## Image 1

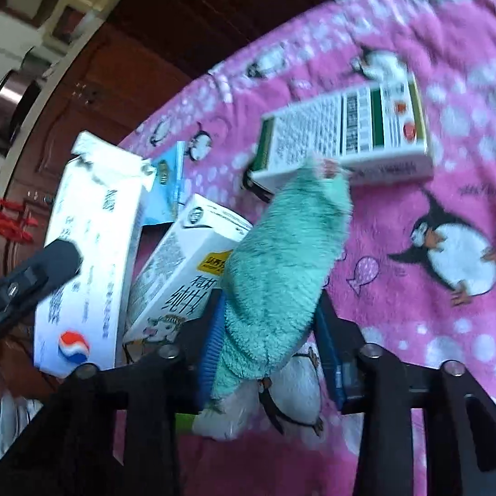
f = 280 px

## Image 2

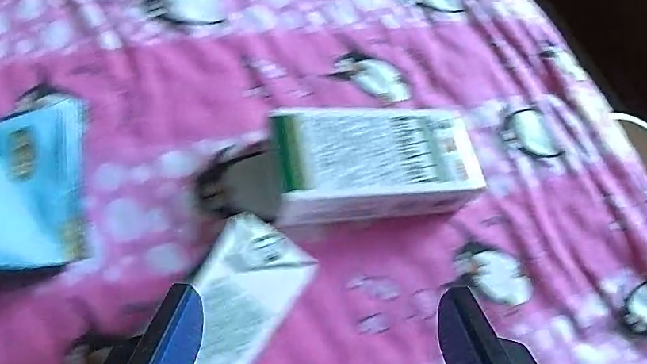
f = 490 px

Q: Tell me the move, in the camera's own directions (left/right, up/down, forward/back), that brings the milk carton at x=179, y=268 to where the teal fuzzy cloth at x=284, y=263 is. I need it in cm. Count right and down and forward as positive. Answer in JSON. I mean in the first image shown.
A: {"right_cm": 5.6, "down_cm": -1.0, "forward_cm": -5.2}
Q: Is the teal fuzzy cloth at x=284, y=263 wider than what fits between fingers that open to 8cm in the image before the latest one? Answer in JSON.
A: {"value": false}
